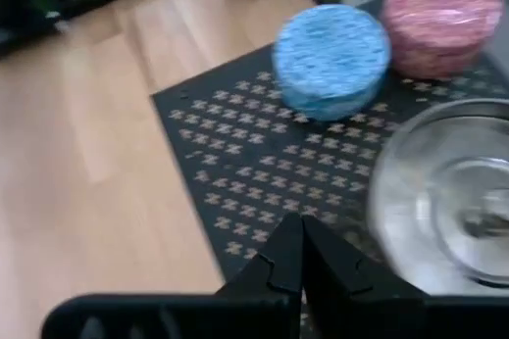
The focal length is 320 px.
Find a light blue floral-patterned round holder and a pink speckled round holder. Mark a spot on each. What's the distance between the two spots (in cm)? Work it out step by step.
Light blue floral-patterned round holder: at (331, 47), depth ≈ 17.3 cm
Pink speckled round holder: at (438, 29), depth ≈ 17.2 cm
Gap in the image plane ≈ 5.9 cm
Depth gap = 17.3 − 17.2 = 0.1 cm
Distance = √(gap in the image plane² + depth gap²) = √(5.9² + 0.1²) = 5.9 cm
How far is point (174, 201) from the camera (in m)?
0.334
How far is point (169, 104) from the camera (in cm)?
21.4
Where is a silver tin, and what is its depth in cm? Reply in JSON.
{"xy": [476, 146], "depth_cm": 17.1}
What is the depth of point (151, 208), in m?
0.333
